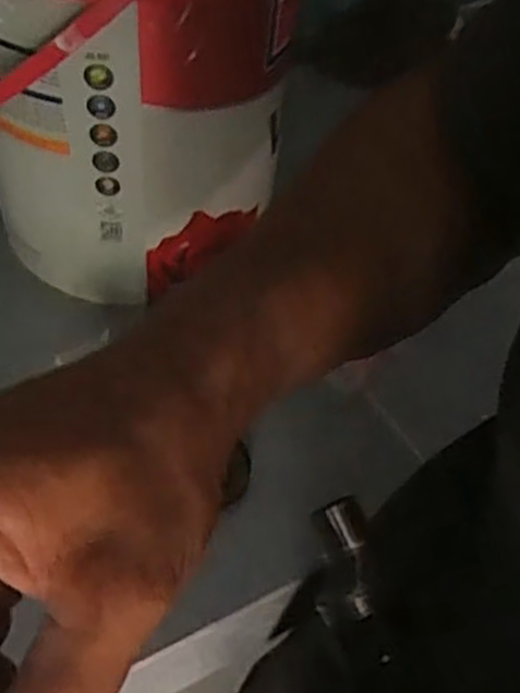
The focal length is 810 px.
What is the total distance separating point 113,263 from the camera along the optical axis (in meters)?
0.685

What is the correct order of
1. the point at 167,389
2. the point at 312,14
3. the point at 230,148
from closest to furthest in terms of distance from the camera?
the point at 167,389
the point at 230,148
the point at 312,14

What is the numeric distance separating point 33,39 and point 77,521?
42.3cm

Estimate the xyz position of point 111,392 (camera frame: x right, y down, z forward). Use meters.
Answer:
(-0.041, 0.013, 0.224)

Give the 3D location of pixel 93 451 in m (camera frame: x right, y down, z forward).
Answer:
(-0.042, 0.026, 0.206)

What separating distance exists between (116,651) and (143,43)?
0.417 meters

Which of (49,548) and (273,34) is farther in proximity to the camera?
(273,34)

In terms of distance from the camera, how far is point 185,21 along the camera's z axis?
513 mm

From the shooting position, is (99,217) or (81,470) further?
(99,217)

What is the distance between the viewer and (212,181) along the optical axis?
650 mm

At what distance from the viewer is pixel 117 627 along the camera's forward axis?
20.2 cm

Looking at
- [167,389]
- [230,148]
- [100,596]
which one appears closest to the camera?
[100,596]

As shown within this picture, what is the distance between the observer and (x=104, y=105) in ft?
1.827

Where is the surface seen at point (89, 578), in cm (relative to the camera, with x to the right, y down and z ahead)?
(-4.1, 5.6, 20.1)

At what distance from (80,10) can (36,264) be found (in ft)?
0.965

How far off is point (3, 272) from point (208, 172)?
233mm

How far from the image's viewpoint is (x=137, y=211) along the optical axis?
0.644m

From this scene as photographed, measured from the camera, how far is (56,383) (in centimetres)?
23.1

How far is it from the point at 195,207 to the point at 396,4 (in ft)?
1.850

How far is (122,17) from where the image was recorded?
488 mm

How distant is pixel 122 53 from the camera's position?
519 mm

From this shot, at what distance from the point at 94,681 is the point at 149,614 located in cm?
2.0

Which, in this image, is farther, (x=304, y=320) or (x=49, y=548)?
(x=304, y=320)
